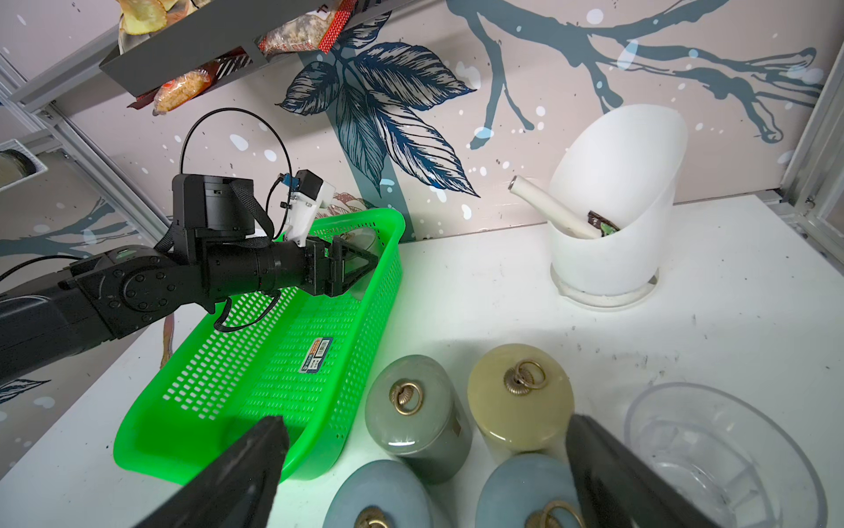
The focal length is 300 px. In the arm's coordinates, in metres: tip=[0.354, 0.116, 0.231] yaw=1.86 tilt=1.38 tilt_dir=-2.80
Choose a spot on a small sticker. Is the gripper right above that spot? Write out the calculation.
Small sticker: pixel (318, 350)
Going straight down, the gripper lands: below the image
Offset right in the image ≈ -0.226 m
Offset up in the image ≈ 0.224 m
Image right, in the arm's axes = (cos(yaw), sin(yaw)) = (cos(1.86), sin(1.86)) = (-0.285, 0.958)
Image up, in the arm's axes = (-sin(yaw), cos(yaw)) = (-0.958, -0.285)
Move = offset right · image right + offset up · image up = -0.226 · (-0.285, 0.958) + 0.224 · (-0.958, -0.285) = (-0.150, -0.280) m
New position = tip + move = (0.354, 0.116) + (-0.150, -0.280) = (0.204, -0.164) m
Length of the move = √((-0.150)² + (-0.280)²) = 0.318 m
Lined up (within 0.02 m)? 0.318 ≥ 0.02, so no
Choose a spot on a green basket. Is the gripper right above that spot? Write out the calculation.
Green basket: pixel (230, 378)
Going straight down, the gripper lands: below the image
Offset right in the image ≈ -0.342 m
Offset up in the image ≈ 0.188 m
Image right, in the arm's axes = (cos(yaw), sin(yaw)) = (cos(1.86), sin(1.86)) = (-0.285, 0.958)
Image up, in the arm's axes = (-sin(yaw), cos(yaw)) = (-0.958, -0.285)
Move = offset right · image right + offset up · image up = -0.342 · (-0.285, 0.958) + 0.188 · (-0.958, -0.285) = (-0.083, -0.381) m
New position = tip + move = (0.354, 0.116) + (-0.083, -0.381) = (0.271, -0.265) m
Length of the move = √((-0.083)² + (-0.381)²) = 0.390 m
Lined up (within 0.02 m)? 0.390 ≥ 0.02, so no
